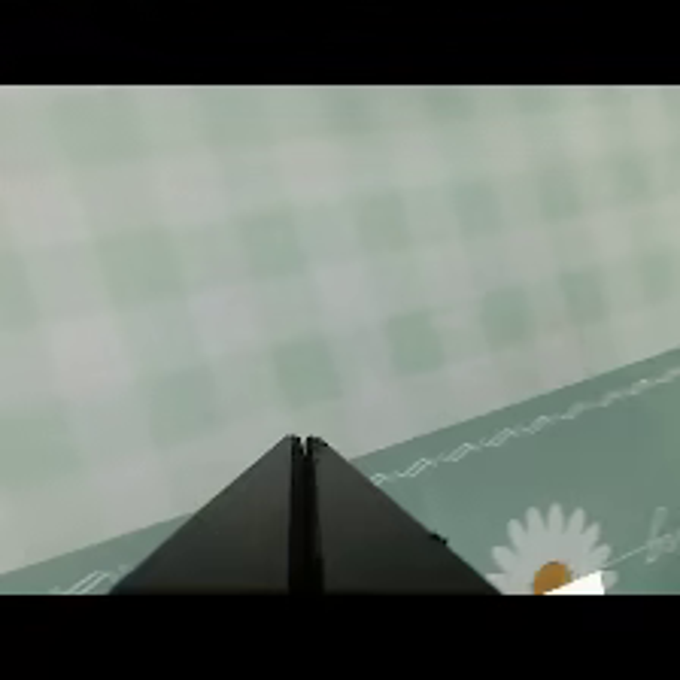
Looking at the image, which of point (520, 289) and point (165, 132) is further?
point (520, 289)

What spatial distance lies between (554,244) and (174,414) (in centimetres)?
30.3

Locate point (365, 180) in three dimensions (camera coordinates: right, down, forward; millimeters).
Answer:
(31, -108, 461)

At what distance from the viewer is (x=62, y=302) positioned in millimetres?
373

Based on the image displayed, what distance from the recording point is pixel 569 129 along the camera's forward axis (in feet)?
1.786

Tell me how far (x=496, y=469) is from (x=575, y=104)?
11.11 inches

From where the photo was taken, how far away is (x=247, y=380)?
0.415 metres

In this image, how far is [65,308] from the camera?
37.3 cm

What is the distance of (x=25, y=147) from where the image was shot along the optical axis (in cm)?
37.0

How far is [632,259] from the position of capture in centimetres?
56.2

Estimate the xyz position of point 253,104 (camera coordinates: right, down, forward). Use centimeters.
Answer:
(-3.7, -14.6, 43.0)

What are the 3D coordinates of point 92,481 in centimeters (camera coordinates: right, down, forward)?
(-11.5, 6.6, 37.4)

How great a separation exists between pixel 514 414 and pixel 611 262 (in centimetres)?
15.0

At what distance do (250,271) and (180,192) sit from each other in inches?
2.30

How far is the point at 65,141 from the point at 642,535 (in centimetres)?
47.6

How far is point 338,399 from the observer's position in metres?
0.440

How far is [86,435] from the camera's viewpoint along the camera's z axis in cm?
37.4

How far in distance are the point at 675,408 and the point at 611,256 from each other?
13.1cm

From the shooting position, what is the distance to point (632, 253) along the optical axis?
56.3 cm

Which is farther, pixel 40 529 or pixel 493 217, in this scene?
pixel 493 217

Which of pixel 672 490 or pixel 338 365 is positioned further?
pixel 672 490
